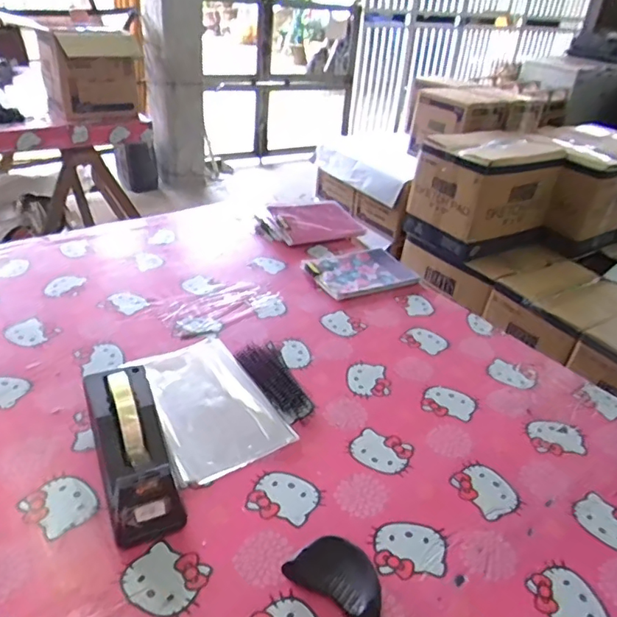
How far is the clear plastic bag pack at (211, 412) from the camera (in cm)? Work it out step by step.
Opposite edges: (187, 346), (242, 468)
Actual span: about 19.7 cm
Span in the image = sqrt((242 - 187)^2 + (468 - 346)^2) = 134 px
Focal length: about 530 px
Distance from the camera = focal length * actual span / span in the image = 530 * 19.7 / 134 = 77.9 cm
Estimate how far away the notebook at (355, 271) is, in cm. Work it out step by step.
Opposite edges: (304, 263), (419, 280)
Actual span: about 25.3 cm
Span in the image = sqrt((419 - 304)^2 + (280 - 263)^2) = 116 px
Distance from the camera = focal length * actual span / span in the image = 530 * 25.3 / 116 = 115.6 cm
